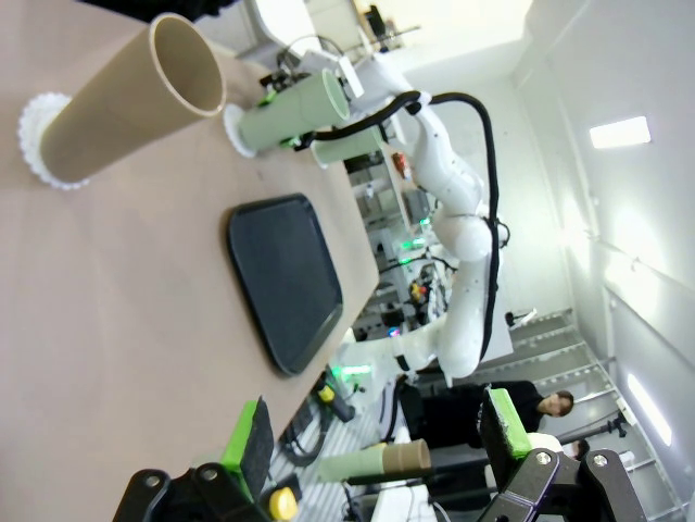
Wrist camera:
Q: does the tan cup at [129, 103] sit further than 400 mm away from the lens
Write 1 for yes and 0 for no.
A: 0
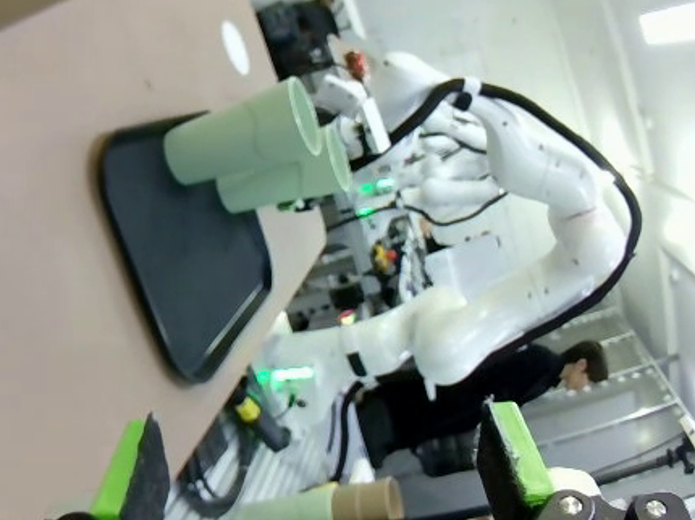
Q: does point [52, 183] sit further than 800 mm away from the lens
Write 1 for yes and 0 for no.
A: 0
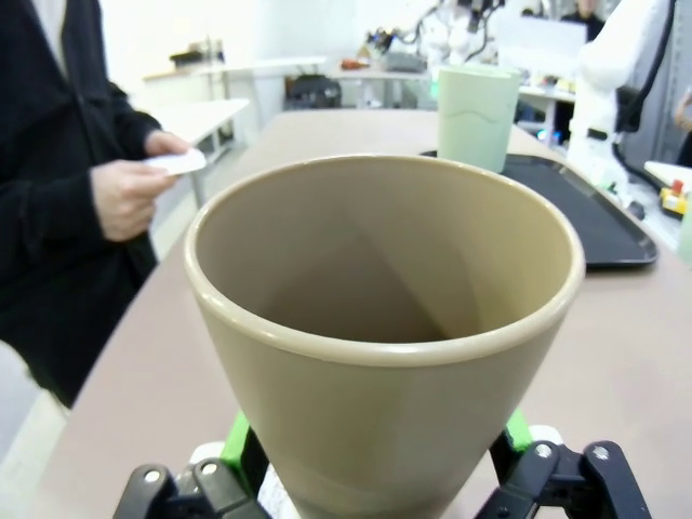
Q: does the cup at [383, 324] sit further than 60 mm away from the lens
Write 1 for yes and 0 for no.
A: 1
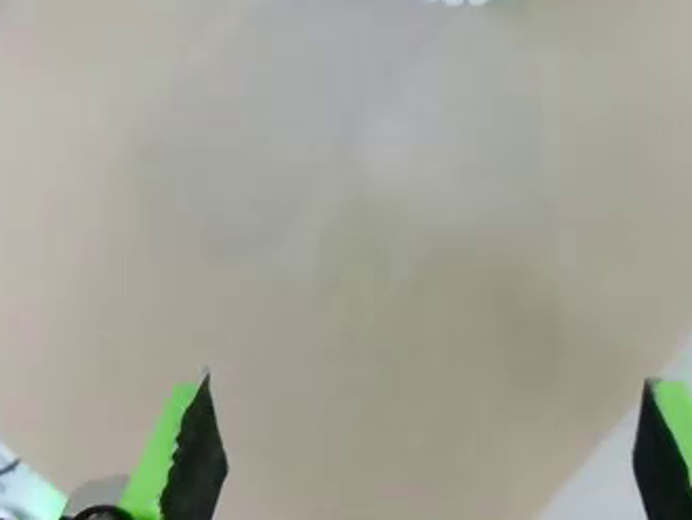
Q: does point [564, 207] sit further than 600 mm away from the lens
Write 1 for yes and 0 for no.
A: 0
